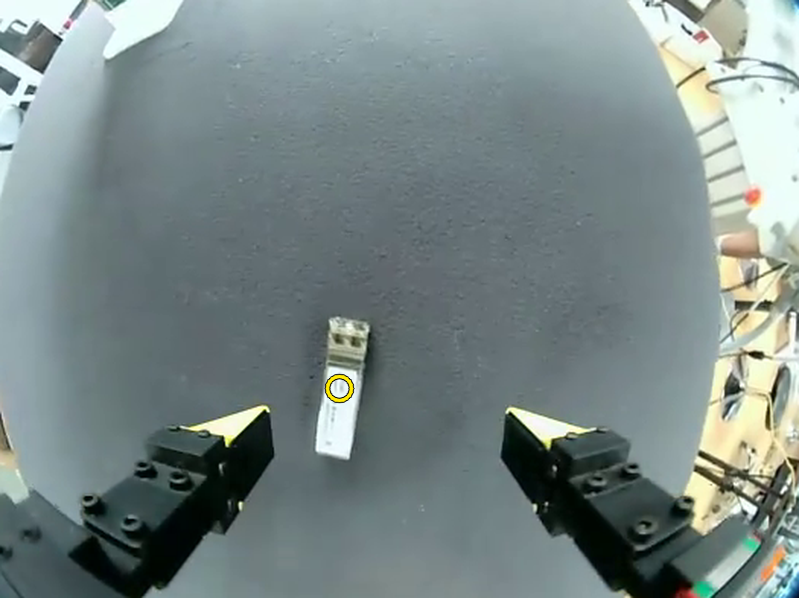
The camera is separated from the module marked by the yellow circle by 11.5 centimeters.
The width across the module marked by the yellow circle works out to 1.4 centimeters.
